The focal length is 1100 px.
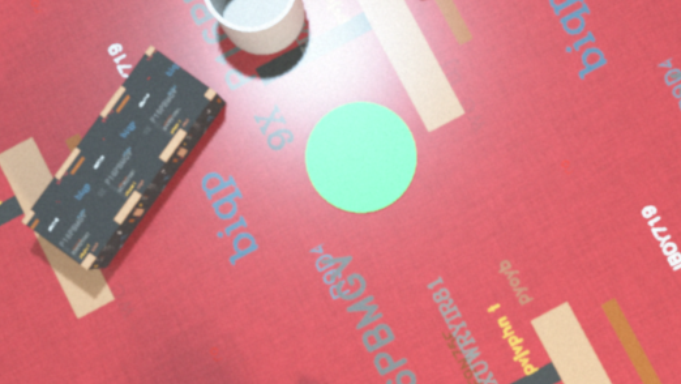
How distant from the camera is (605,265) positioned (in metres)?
1.001

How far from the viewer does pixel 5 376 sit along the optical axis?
1011mm

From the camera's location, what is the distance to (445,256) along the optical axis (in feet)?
3.299

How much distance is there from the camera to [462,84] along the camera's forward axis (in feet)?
3.321

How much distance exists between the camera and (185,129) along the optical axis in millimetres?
944

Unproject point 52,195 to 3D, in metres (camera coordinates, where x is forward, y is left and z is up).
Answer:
(0.945, 0.247, -0.003)

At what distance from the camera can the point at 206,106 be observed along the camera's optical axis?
947 millimetres

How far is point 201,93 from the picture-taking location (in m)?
0.945

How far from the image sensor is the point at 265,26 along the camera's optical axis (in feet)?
2.966

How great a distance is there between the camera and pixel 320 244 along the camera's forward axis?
1009mm

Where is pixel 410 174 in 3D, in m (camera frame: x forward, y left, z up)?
(1.006, -0.064, 0.016)
